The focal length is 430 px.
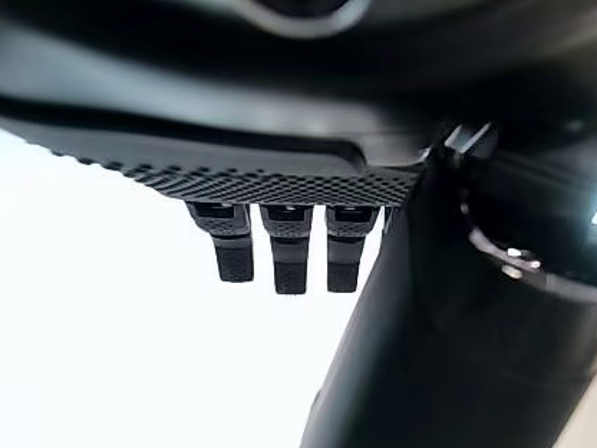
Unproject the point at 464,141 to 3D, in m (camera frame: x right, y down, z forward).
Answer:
(0.022, -0.011, 0.057)

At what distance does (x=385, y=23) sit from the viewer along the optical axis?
0.170 ft

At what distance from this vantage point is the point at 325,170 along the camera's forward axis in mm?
73

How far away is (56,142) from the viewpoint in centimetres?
6.9

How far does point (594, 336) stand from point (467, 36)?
3.9cm

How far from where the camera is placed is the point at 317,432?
0.223 feet

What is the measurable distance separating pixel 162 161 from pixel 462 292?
0.051 metres

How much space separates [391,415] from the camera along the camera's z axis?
0.058 meters

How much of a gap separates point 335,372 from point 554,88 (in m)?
0.050

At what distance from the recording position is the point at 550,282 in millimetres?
50

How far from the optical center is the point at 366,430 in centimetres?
6.0

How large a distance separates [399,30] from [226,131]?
0.025m

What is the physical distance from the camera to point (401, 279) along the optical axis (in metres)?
0.059

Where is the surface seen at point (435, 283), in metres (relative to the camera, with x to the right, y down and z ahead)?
(0.018, 0.008, 0.054)

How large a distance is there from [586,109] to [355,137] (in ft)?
0.092

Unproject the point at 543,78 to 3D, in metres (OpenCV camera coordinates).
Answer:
(0.028, -0.017, 0.051)

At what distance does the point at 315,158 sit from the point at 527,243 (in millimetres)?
32

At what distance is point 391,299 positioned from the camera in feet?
0.194
